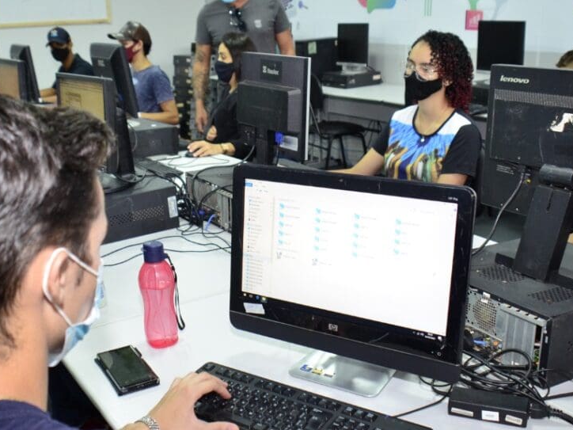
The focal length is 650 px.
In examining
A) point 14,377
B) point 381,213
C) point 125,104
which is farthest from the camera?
point 125,104

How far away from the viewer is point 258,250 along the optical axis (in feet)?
4.57

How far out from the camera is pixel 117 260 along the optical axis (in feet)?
6.83

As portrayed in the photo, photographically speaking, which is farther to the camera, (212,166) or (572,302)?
(212,166)

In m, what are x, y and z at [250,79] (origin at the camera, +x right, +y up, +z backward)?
(-0.15, 0.54, -2.64)

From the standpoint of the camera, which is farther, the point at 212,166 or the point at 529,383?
the point at 212,166

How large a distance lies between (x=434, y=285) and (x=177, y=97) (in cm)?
554

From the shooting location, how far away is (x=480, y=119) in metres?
4.05

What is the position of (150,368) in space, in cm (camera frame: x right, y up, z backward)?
(-30, -34, -140)

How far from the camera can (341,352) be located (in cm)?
135

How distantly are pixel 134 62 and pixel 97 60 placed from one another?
3.55ft

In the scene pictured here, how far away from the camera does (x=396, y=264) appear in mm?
1251

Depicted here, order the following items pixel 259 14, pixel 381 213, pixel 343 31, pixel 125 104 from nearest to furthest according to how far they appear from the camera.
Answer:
pixel 381 213 → pixel 125 104 → pixel 259 14 → pixel 343 31

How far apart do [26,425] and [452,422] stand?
0.85 metres

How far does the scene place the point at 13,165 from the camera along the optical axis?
0.69 m

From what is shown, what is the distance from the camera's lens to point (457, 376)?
1227 millimetres

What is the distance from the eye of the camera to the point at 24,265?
69 centimetres

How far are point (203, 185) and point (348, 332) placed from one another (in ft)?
4.03

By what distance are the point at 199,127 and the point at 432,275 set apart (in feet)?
12.0

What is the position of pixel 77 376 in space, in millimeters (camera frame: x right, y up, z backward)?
(-462, -356, -1400)

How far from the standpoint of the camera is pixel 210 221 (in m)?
2.40

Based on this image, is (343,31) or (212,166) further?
(343,31)

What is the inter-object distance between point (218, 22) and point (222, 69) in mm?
1177
